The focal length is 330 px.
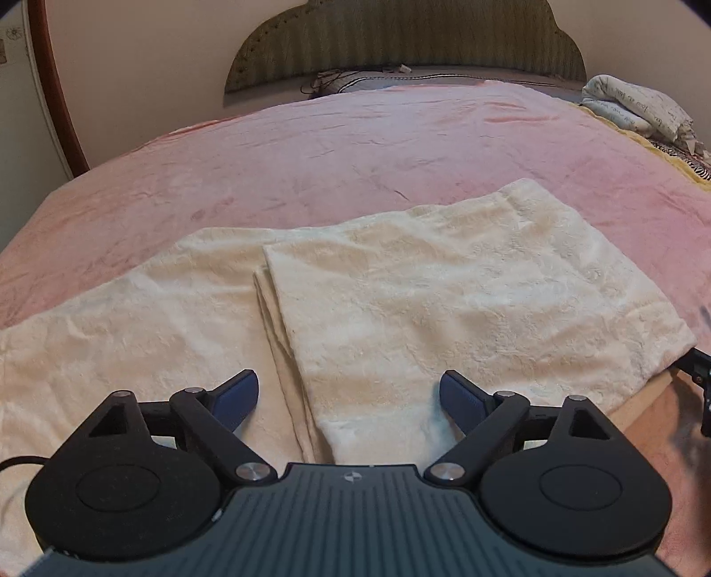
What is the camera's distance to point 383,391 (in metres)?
0.125

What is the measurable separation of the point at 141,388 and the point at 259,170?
10.39 inches

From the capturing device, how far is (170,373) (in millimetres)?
135

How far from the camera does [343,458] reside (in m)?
0.102

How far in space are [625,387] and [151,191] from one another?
1.465 ft

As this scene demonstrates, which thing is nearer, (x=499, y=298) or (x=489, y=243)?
(x=499, y=298)

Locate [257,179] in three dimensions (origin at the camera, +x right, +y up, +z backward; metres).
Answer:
(-0.096, 0.120, -0.309)

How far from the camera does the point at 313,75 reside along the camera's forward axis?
1.065 metres

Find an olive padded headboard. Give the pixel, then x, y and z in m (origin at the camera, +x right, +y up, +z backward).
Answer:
[400, 39], at (0.190, 1.046, -1.025)

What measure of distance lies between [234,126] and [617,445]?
57.9cm

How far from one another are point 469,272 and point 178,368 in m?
0.155

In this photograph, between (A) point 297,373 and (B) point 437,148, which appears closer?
(A) point 297,373

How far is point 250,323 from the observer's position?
15.8 centimetres

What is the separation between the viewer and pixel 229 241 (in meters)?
0.199

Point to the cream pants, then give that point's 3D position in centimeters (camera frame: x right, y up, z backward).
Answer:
(400, 289), at (2.4, 0.5, -16.6)

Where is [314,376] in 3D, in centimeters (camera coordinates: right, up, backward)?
(-1.6, -3.2, -13.2)

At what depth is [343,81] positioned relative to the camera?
0.912 m

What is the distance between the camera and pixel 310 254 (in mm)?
185

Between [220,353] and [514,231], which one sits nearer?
[220,353]
